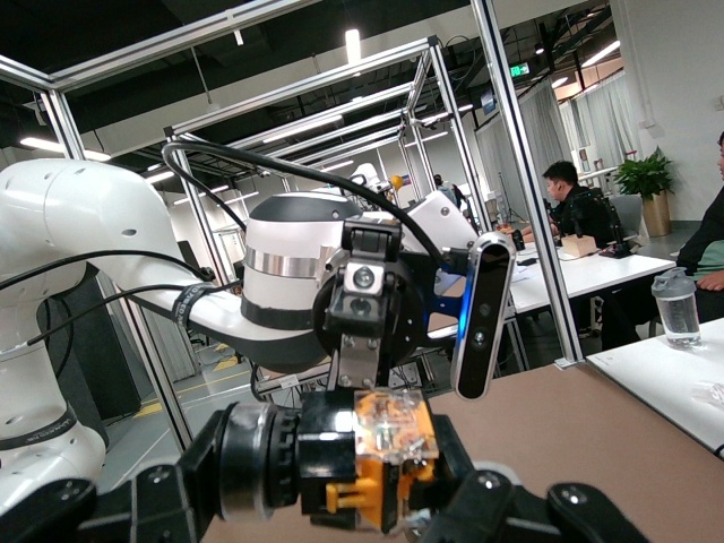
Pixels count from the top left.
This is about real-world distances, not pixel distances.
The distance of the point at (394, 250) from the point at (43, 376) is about 62.4 cm.
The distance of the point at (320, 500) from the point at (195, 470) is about 3.6 cm.
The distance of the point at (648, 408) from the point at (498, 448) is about 32.9 cm.
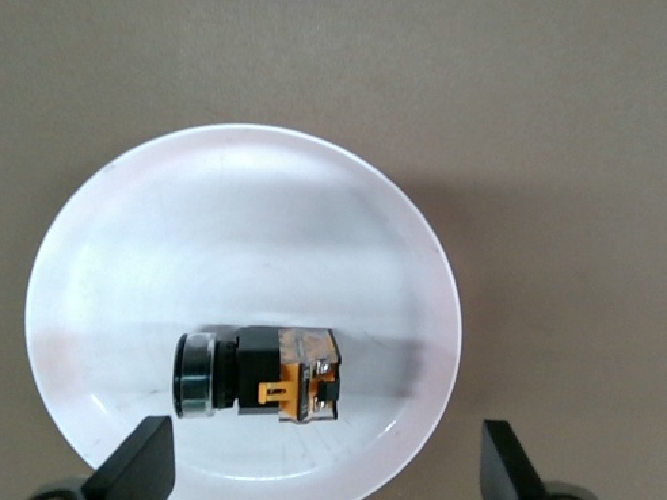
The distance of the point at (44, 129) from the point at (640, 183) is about 26.6 cm.
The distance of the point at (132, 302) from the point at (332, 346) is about 9.2 cm.
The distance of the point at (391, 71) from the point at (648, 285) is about 15.9 cm.
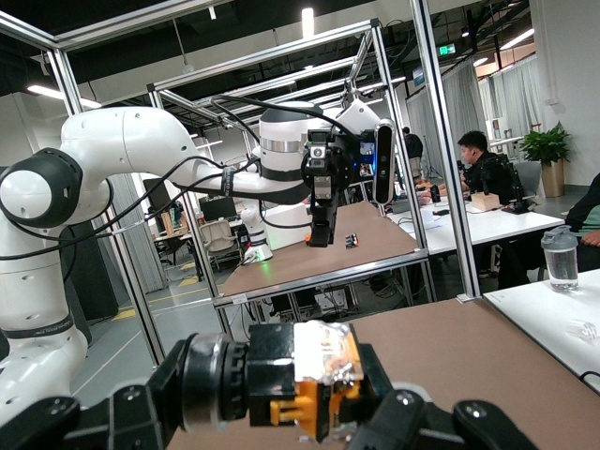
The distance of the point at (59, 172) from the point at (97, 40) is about 92.0 cm.
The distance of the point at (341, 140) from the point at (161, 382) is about 42.3 cm.
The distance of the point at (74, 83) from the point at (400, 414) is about 145.8 cm.
